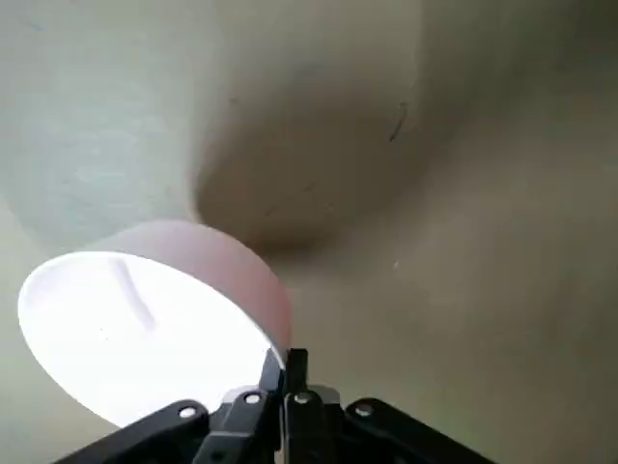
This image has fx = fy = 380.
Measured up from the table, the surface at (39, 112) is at 0.000 m.
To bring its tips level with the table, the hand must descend 0.094 m.
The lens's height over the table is 0.193 m.
